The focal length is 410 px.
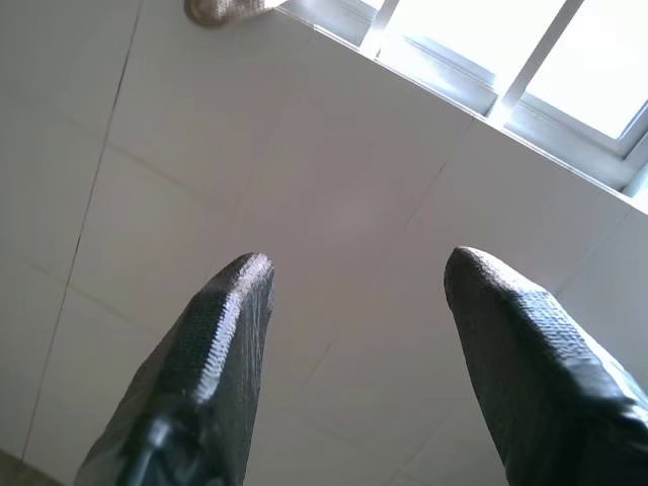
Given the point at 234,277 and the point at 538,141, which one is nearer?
the point at 234,277

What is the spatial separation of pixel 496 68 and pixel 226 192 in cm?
35.0

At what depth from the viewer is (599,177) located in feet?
1.549

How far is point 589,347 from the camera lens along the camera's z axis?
6.1cm

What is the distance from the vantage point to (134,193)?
1.736 feet

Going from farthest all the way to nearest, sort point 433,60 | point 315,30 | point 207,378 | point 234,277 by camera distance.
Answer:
point 433,60
point 315,30
point 234,277
point 207,378

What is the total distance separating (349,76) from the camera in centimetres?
42.3

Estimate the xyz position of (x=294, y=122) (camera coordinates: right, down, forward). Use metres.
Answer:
(-0.034, -0.125, 0.446)

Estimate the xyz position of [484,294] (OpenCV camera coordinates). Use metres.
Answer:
(0.031, 0.011, 0.079)

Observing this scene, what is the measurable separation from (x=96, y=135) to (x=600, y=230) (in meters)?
0.590

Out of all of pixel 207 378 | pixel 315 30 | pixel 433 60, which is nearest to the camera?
pixel 207 378

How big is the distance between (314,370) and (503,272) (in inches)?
19.37

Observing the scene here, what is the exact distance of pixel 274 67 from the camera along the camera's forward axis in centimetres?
43.2

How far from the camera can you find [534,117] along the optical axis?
478 mm

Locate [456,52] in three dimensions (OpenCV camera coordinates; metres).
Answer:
(0.153, -0.217, 0.481)

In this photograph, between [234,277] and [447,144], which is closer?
[234,277]

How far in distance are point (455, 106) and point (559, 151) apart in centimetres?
15.5

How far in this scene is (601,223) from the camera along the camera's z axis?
41.7cm

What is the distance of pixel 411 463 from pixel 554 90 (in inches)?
19.97

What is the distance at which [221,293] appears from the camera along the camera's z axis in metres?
0.074

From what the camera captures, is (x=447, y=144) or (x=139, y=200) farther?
(x=139, y=200)

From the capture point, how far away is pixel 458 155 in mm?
427
